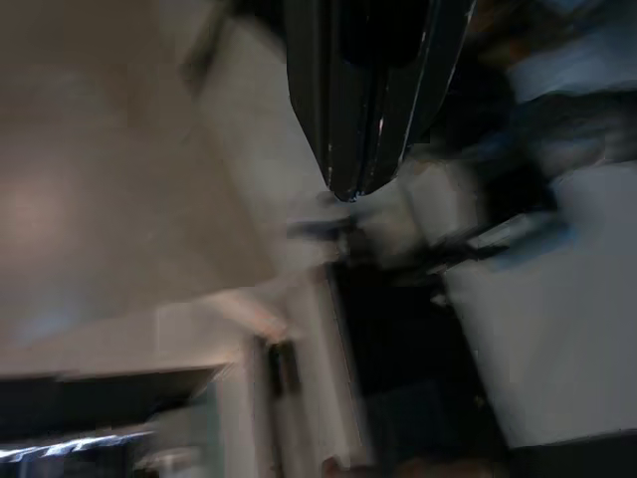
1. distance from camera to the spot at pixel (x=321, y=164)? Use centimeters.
Roughly 8.9 centimeters.
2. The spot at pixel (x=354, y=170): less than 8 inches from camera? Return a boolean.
true
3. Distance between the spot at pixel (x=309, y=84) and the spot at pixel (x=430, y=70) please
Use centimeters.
approx 2.2 centimeters
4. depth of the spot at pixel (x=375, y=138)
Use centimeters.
I'd estimate 7.9 centimeters.
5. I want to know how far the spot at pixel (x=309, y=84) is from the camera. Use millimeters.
Roughly 72 millimeters from the viewpoint.
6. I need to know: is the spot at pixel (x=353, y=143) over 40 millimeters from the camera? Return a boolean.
true
